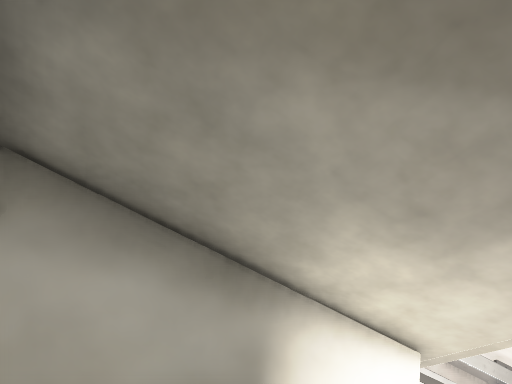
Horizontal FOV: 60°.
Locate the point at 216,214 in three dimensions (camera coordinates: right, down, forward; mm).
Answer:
(-33, 19, 369)

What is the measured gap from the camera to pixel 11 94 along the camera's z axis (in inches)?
12.65

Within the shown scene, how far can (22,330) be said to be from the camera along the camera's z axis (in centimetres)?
31.5

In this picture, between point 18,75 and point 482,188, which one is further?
point 18,75

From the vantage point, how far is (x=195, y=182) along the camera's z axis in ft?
1.126

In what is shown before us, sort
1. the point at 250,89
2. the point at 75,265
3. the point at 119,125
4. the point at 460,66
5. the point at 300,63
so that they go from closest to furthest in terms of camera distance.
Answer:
the point at 460,66 → the point at 300,63 → the point at 250,89 → the point at 119,125 → the point at 75,265

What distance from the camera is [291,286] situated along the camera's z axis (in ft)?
1.412

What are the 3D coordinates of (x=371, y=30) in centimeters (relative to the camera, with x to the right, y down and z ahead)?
(5.5, -7.7, 21.3)

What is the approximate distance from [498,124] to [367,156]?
73 mm

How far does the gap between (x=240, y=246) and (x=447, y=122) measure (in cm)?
21.4

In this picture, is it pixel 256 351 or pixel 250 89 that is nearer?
pixel 250 89

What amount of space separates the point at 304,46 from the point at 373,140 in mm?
72

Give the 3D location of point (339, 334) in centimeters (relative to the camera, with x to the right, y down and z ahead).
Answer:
(8.0, 13.6, 42.8)

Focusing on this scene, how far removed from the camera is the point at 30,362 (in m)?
0.308

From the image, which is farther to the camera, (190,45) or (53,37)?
(53,37)

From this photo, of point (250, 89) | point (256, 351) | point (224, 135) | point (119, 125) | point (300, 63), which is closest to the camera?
point (300, 63)

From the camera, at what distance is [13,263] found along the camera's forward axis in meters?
0.333

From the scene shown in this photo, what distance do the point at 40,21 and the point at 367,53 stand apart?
18.9cm

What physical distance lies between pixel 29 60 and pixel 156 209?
15.3 cm

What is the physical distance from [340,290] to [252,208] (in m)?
0.128

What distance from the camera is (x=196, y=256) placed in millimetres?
401

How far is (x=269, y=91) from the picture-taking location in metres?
0.257

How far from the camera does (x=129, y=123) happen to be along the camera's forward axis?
1.021 feet
